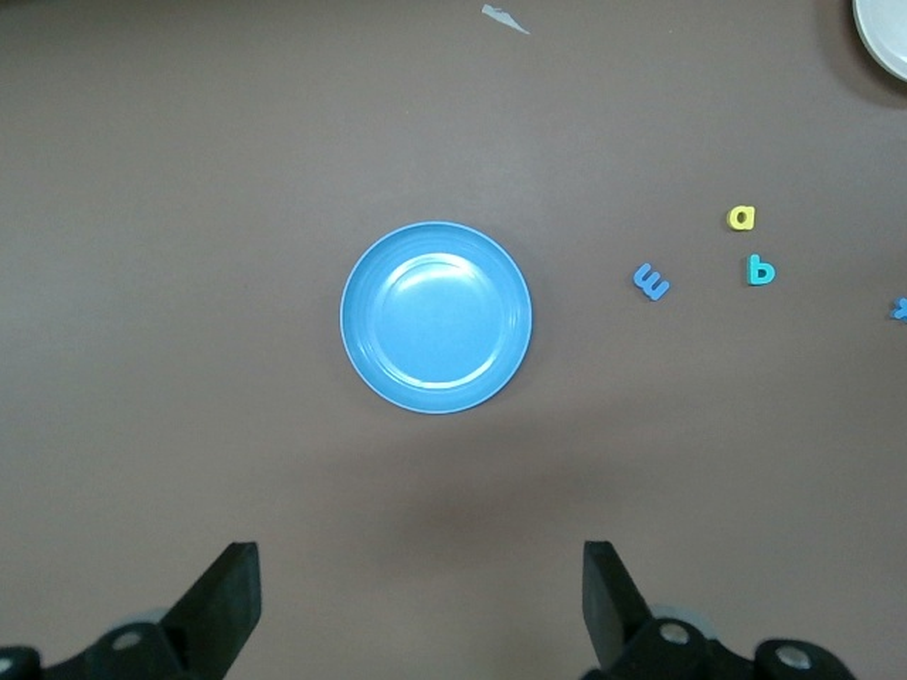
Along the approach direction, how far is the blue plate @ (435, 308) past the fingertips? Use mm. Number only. 425
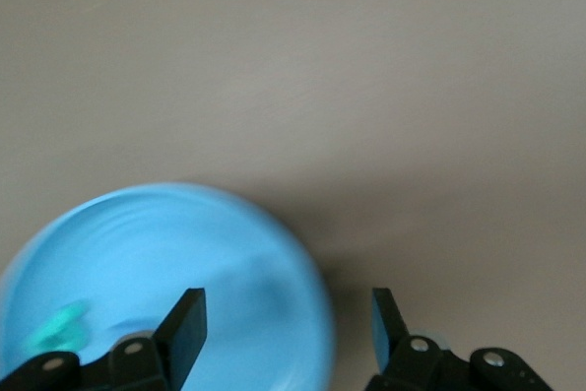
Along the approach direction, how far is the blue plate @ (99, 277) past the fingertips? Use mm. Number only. 76
